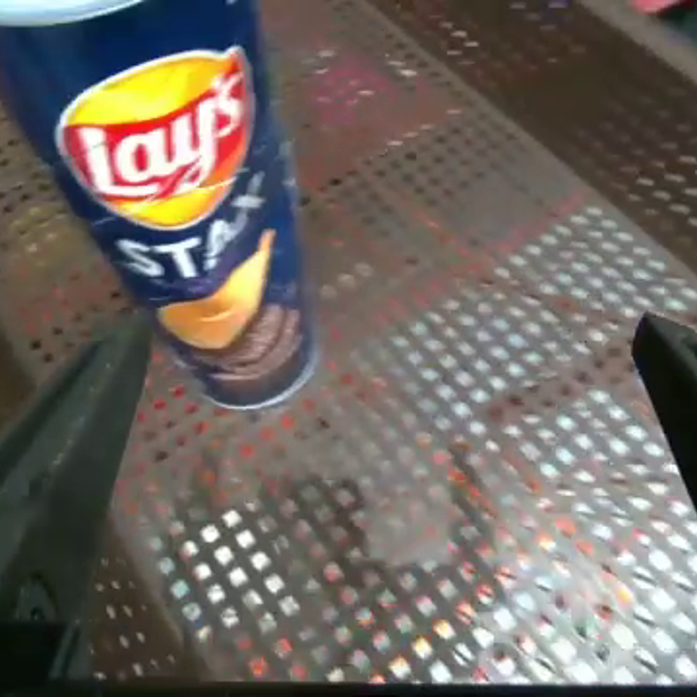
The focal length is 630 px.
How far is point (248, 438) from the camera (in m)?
0.28
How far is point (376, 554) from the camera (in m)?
0.26
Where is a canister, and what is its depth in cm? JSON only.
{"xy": [190, 215], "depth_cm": 16.4}
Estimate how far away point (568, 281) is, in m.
0.30
